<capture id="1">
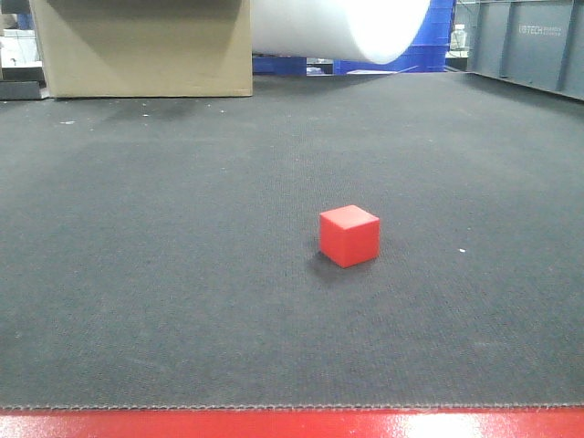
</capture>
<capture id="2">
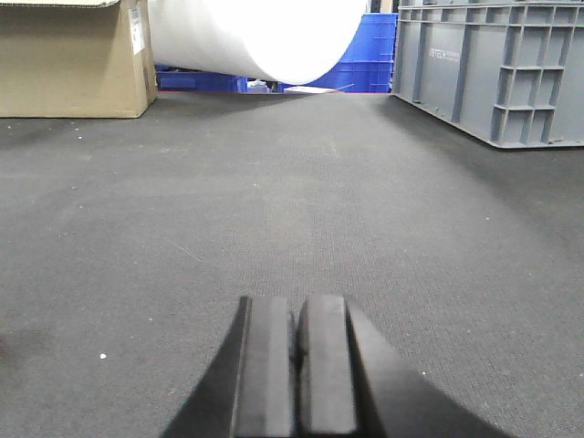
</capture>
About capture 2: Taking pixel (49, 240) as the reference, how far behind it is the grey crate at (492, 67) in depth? Approx. 28.8 cm.
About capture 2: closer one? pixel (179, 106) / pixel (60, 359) Pixel (60, 359).
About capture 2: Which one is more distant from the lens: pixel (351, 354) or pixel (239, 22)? Pixel (239, 22).
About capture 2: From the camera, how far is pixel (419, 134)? Approx. 88.6 cm.
